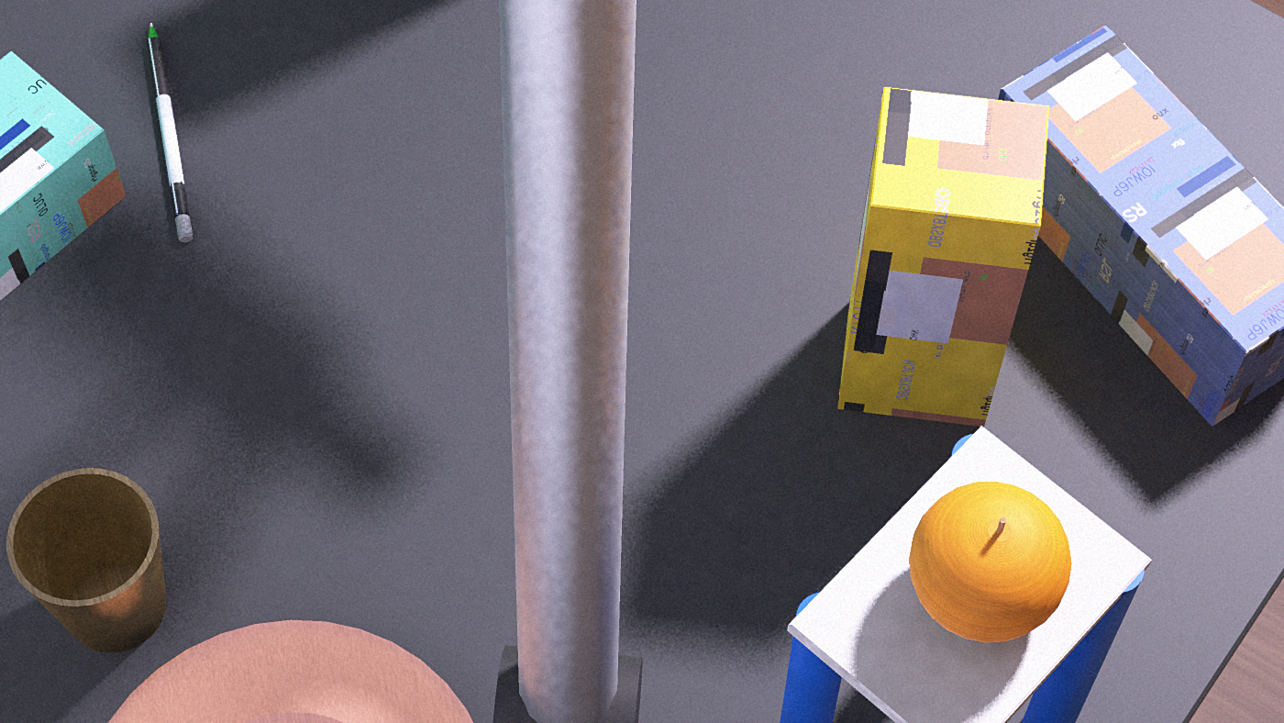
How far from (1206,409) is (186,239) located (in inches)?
21.29

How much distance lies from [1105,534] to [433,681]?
342 millimetres

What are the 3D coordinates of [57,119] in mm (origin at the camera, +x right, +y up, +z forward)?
(-302, 125, 1272)

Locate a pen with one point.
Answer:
[169,137]

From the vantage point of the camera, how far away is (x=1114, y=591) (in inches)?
39.66

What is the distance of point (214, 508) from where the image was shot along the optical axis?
123.9 cm

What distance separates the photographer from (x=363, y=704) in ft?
3.875

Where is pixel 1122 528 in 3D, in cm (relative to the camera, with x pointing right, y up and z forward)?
(24.1, -8.4, 123.6)

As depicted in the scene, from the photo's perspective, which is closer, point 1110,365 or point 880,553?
point 880,553

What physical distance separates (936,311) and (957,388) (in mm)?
76

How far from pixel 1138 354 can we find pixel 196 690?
0.510 m

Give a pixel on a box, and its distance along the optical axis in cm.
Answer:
(1160, 223), 122.7 cm

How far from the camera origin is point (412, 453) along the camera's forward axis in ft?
4.115

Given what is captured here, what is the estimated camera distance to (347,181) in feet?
4.369

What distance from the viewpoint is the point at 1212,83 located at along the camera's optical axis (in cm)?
136.5

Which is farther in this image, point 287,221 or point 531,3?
point 287,221

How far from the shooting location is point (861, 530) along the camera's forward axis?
1.235 m

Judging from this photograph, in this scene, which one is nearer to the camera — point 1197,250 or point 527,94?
point 527,94

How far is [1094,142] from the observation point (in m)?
1.249
